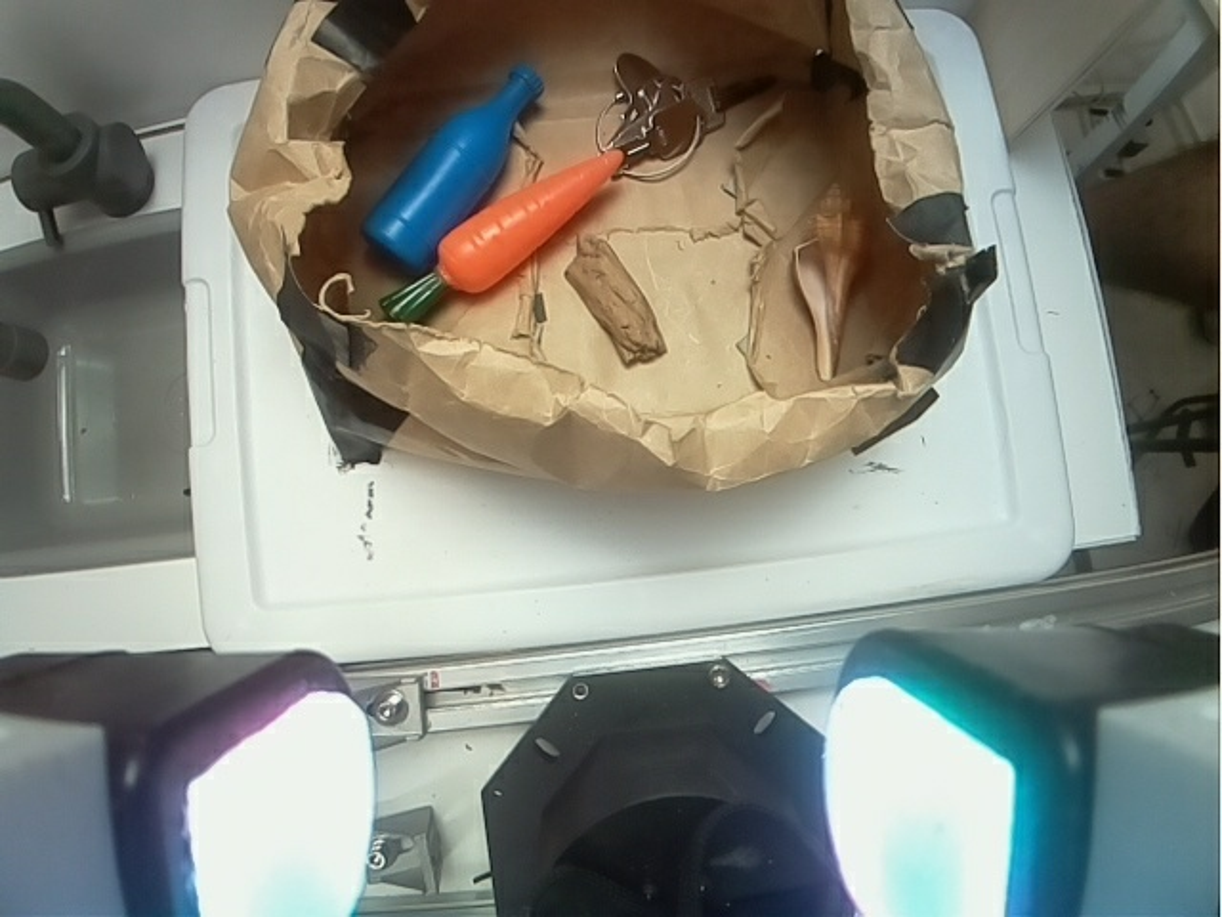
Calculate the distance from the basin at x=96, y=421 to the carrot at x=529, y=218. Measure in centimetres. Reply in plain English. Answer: The distance is about 23.9 cm.
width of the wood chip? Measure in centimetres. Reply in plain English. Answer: About 2.6 cm.
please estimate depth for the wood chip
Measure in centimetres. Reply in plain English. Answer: Maybe 29.3 cm.
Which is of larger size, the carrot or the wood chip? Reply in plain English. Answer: That's the carrot.
